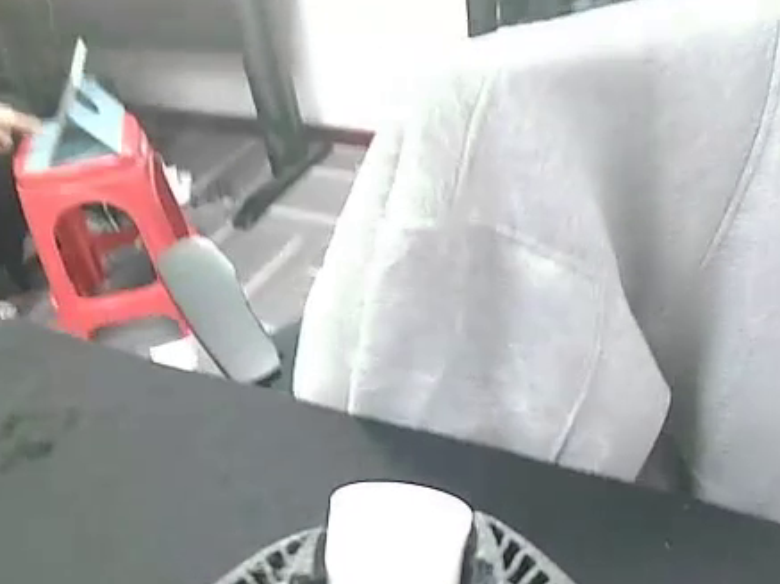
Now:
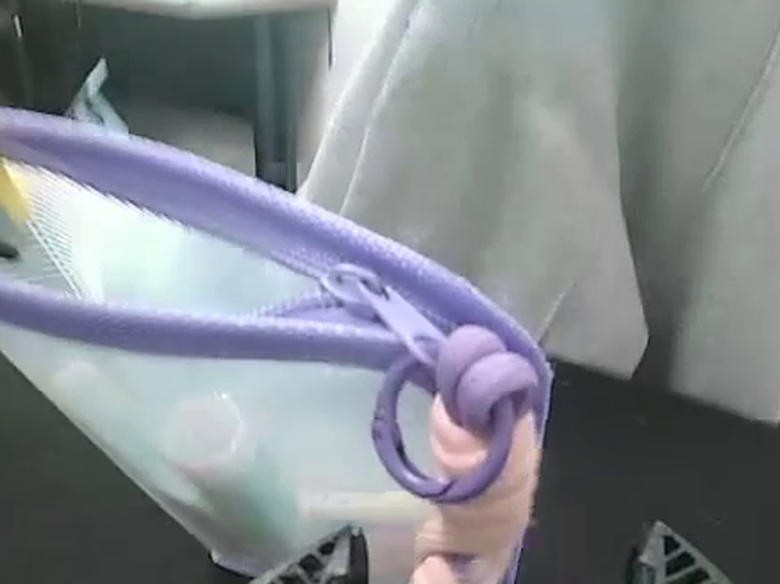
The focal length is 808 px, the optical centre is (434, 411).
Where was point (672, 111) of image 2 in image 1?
[662, 200]
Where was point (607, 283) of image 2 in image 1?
[621, 373]
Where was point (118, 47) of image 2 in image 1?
[92, 5]
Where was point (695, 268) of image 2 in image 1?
[708, 323]
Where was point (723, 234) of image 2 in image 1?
[732, 292]
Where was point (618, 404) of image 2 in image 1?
[644, 539]
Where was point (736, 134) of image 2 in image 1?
[731, 207]
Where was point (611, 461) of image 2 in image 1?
out of view
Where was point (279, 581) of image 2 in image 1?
on the gripper
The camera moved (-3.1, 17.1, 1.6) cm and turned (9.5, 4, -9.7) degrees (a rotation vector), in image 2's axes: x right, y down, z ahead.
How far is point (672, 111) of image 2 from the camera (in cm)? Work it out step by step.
Match in image 1: (662, 200)
Lens distortion: small
Without the rotation = (662, 200) rotated by (-9.5, -4, 9.7) degrees = (617, 375)
Disparity in y = 375 - 111 = 264 px
Pixels from centre = 375 - 411 = -36 px
Depth = (focal length · move down - pixels from centre · move ahead) / disparity = (808 · 17.1 - (-36) · 1.6) / 264 = (13816.8 - (-57.6)) / 264 = 13874.4 / 264 = 52.6 cm
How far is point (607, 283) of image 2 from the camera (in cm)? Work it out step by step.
Match in image 1: (621, 373)
Lens distortion: small
Without the rotation = (621, 373) rotated by (-9.5, -4, 9.7) degrees = (556, 534)
Disparity in y = 534 - 283 = 251 px
Pixels from centre = 534 - 411 = 123 px
Depth = (focal length · move down - pixels from centre · move ahead) / disparity = (808 · 17.1 - 123 · 1.6) / 251 = (13816.8 - 196.8) / 251 = 13620 / 251 = 54.3 cm
